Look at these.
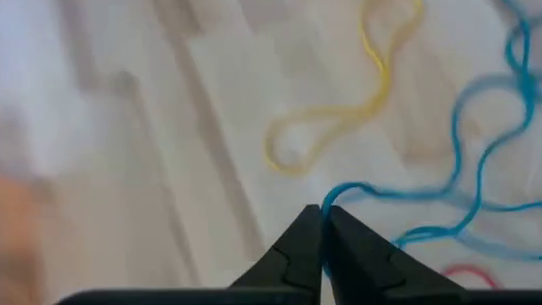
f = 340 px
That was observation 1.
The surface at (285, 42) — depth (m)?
0.217 m

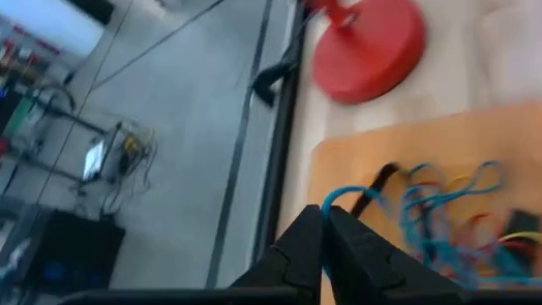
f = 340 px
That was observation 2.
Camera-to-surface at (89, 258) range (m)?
2.261 m

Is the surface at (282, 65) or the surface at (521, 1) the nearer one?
The surface at (521, 1)

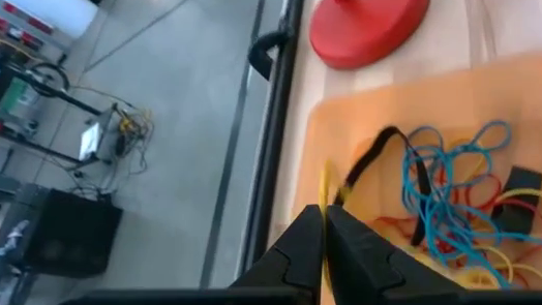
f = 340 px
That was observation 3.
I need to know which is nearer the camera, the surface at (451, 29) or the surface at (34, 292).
The surface at (451, 29)

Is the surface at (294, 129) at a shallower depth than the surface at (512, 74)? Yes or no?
No

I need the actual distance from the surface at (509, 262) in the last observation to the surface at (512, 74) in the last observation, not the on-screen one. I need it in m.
0.155 m

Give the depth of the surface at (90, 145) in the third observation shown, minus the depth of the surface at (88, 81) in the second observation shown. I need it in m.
-1.968 m

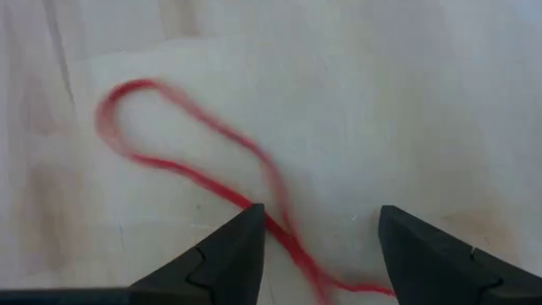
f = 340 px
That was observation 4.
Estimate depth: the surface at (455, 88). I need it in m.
0.114 m

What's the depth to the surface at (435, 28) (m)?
0.115 m

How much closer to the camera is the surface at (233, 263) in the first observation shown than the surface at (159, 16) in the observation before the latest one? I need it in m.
3.503 m

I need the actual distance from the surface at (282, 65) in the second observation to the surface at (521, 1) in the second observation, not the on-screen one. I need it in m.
0.281 m

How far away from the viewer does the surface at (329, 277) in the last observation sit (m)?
0.113 m

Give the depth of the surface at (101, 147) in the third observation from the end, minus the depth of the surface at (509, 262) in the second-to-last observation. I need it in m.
2.943 m

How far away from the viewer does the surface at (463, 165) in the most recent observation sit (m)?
0.113 m

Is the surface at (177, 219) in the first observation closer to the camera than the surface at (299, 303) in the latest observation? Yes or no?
No

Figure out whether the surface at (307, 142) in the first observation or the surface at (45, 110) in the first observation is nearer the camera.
The surface at (307, 142) in the first observation

